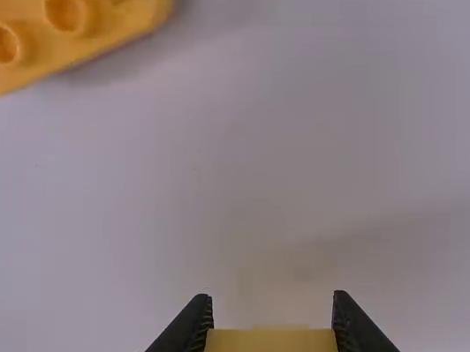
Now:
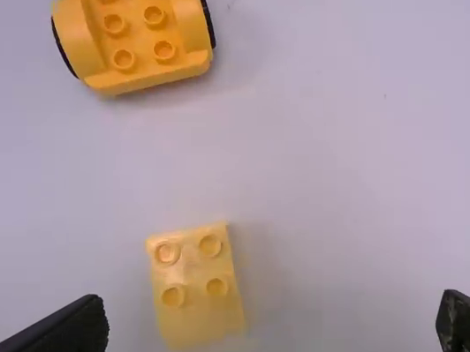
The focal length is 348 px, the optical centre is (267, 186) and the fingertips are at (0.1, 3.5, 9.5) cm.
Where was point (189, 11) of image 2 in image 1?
out of view
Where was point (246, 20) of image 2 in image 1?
out of view
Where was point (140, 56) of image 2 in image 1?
[28, 29]
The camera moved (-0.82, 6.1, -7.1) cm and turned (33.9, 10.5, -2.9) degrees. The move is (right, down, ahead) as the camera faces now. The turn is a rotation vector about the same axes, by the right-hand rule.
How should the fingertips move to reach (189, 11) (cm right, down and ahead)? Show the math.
Same point in image 1: out of view, so can't triangulate
Depth: about 13.2 cm
Right of the camera = (x - centre x) * depth / focal length = (189 - 267) * 13.2 / 348 = -3.0 cm
Down from the camera = (y - centre y) * depth / focal length = (11 - 186) * 13.2 / 348 = -6.6 cm
Offset = (right, down, depth) - fingertips = (-3.0, -6.6, 13.2) - (0.1, 3.5, 9.5) = (-3.1, -10.1, 3.7) cm
If I closed now, would that point be between the fingertips? no
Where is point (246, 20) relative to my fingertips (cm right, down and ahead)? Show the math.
Same point in image 1: out of view, so can't triangulate
Depth: about 16.8 cm
Right of the camera = (x - centre x) * depth / focal length = (246 - 267) * 16.8 / 348 = -1.0 cm
Down from the camera = (y - centre y) * depth / focal length = (20 - 186) * 16.8 / 348 = -8.0 cm
Offset = (right, down, depth) - fingertips = (-1.0, -8.0, 16.8) - (0.1, 3.5, 9.5) = (-1.1, -11.5, 7.3) cm
If I closed now, would that point be between the fingertips? no
